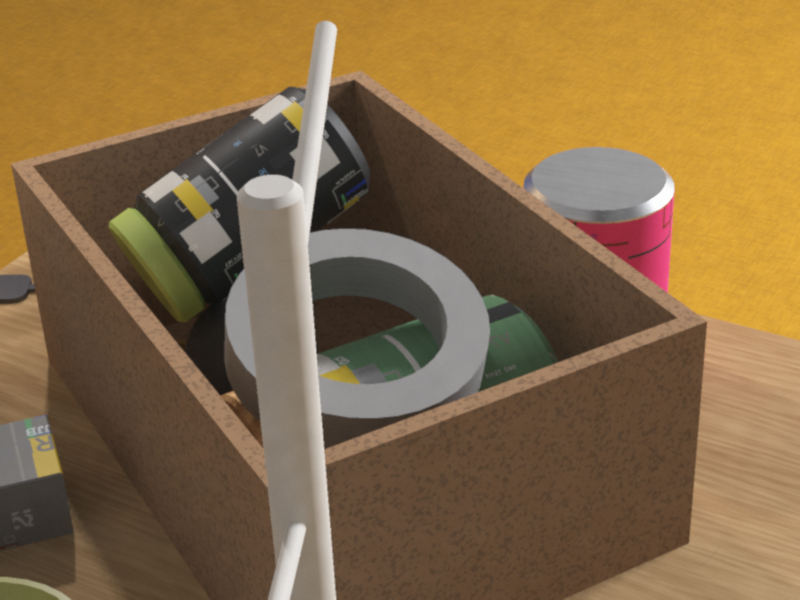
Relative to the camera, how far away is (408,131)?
2.671 feet

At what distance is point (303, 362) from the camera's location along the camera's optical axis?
384 mm

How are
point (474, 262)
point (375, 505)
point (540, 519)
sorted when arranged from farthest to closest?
point (474, 262) → point (540, 519) → point (375, 505)

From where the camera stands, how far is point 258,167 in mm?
736

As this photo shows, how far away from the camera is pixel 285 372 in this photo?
0.383 meters

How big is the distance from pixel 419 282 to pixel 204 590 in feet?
0.545

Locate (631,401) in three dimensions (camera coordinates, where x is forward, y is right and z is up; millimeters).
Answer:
(640, 95, -42)

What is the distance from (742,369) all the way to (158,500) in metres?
0.312

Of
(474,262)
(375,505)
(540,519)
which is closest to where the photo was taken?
(375,505)

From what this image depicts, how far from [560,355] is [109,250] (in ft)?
0.822

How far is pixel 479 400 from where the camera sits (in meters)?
0.600

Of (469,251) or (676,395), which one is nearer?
(676,395)

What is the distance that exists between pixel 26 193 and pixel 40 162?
2.0 cm

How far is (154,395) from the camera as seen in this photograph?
66.6 centimetres

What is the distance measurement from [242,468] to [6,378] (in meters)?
0.297

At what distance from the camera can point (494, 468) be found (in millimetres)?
617

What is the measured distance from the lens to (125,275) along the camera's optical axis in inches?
32.99

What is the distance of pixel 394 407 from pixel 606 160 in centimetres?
22.0

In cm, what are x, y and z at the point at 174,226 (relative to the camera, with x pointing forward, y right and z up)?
(72.7, -10.5, 3.4)

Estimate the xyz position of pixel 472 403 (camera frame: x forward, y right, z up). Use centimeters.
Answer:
(59.9, 2.8, -4.0)

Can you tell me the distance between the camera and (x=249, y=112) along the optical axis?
830 millimetres

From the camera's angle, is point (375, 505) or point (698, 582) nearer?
point (375, 505)

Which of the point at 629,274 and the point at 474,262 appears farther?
the point at 474,262
